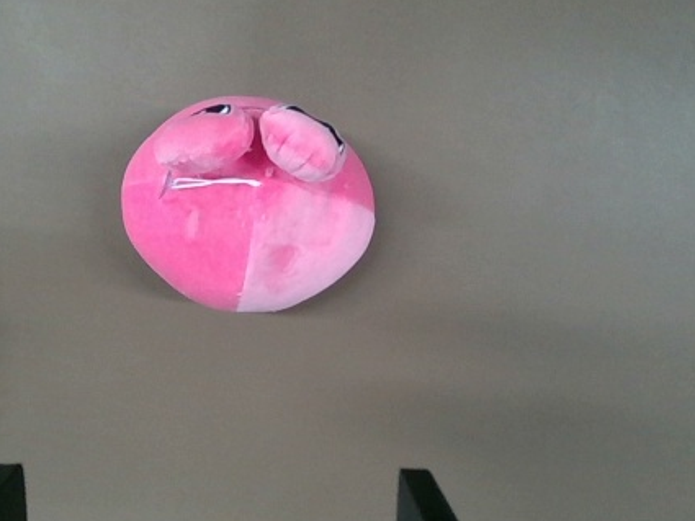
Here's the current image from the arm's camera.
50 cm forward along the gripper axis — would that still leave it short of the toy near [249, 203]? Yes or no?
No
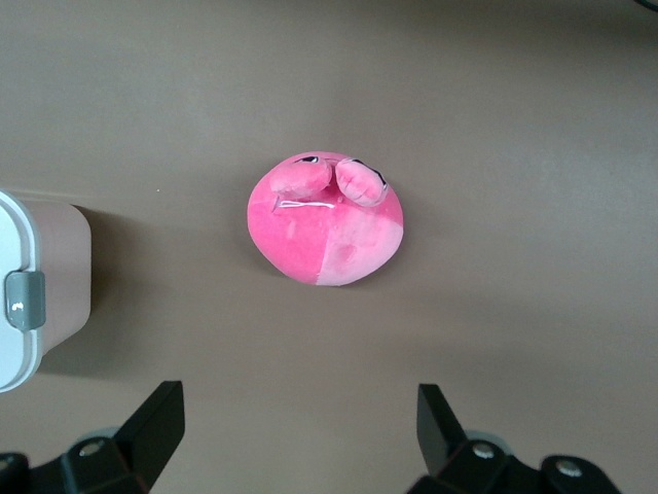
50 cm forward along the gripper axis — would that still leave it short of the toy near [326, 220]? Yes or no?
No
